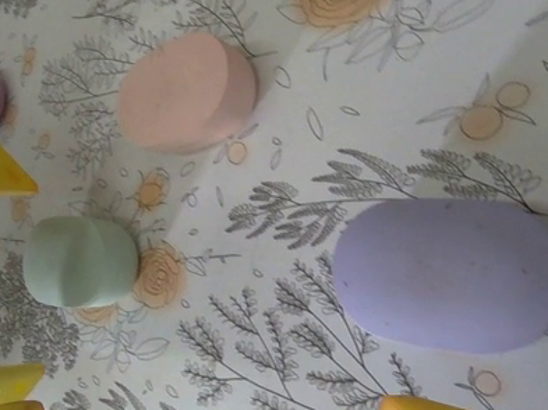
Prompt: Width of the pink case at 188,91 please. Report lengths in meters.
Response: Around 0.060 m, I'd say.

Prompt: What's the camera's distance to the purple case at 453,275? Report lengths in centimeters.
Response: It's roughly 13.8 cm from the lens.

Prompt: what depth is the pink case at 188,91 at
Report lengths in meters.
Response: Approximately 0.203 m.

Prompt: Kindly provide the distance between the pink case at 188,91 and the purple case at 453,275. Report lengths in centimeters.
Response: That's roughly 11.3 cm.

